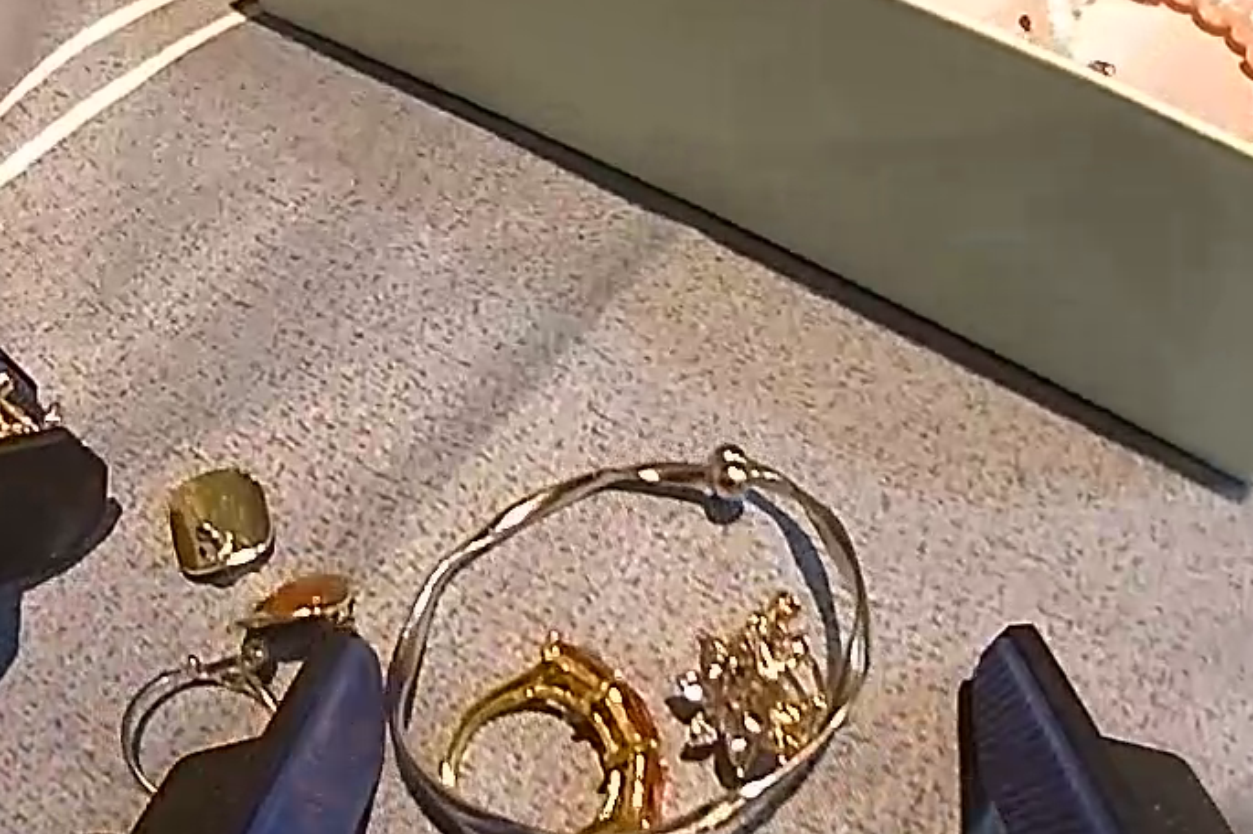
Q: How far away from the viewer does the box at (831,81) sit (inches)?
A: The box at (831,81) sits about 5.6in away.
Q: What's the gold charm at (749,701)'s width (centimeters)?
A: I'd say 1.7cm.
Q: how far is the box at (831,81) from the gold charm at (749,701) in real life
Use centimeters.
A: Approximately 7.7cm.
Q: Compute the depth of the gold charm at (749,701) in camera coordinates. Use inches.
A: Roughly 4.7in from the viewpoint.
